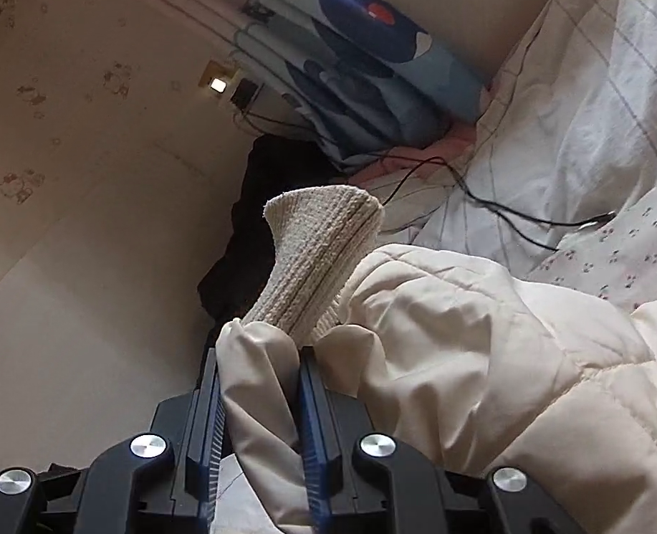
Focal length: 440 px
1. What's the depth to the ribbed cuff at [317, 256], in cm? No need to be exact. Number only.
12
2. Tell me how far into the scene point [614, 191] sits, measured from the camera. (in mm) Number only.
391
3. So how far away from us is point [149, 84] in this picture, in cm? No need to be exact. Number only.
106
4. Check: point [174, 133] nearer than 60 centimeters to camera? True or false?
false
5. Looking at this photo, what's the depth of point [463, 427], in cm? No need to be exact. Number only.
11
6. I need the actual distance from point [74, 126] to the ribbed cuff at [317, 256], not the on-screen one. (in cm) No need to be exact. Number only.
129
